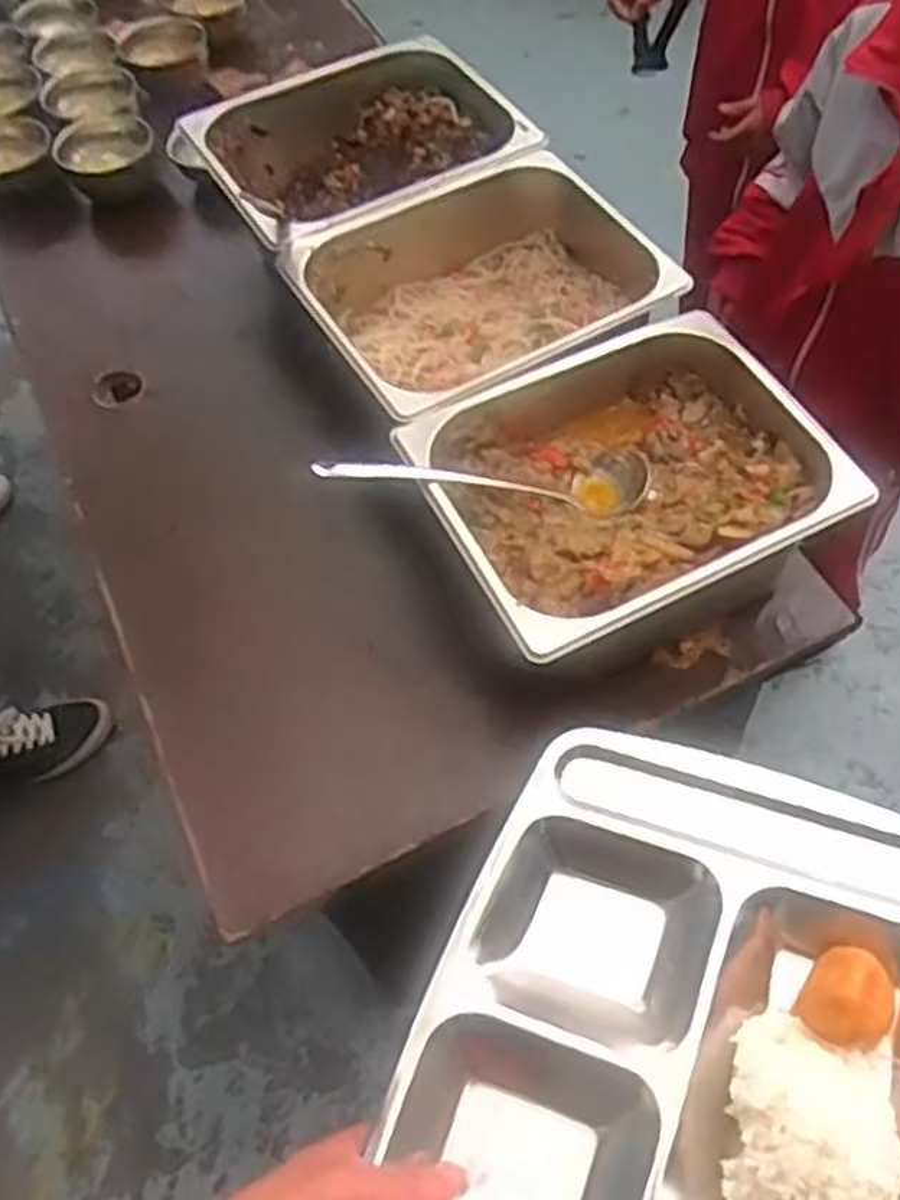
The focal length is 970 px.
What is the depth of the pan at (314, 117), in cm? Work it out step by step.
Edge pixels: (167, 150), (544, 136)
Actual size ≈ 43.2 cm
Apparent size = √((544 − 167)² + (150 − 136)²) = 377 px
Depth = focal length × actual size ÷ apparent size = 970 × 43.2 ÷ 377 = 111.2 cm
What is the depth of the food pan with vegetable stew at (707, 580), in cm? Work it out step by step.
Edge pixels: (491, 635), (849, 457)
Actual size ≈ 35.4 cm
Apparent size = √((849 − 491)² + (635 − 457)²) = 400 px
Depth = focal length × actual size ÷ apparent size = 970 × 35.4 ÷ 400 = 85.8 cm
